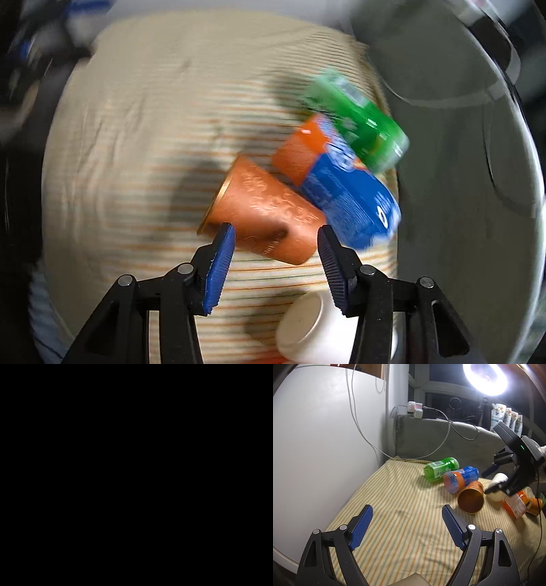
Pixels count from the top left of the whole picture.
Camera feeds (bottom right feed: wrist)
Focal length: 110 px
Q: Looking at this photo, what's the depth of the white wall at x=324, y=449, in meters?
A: 0.191
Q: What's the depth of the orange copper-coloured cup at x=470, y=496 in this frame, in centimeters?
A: 25.8
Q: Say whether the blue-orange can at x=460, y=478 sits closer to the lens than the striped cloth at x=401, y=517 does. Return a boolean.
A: False
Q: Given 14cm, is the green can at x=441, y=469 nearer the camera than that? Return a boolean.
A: False
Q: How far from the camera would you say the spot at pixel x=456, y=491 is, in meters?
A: 0.271
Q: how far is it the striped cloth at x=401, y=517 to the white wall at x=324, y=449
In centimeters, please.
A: 25.1
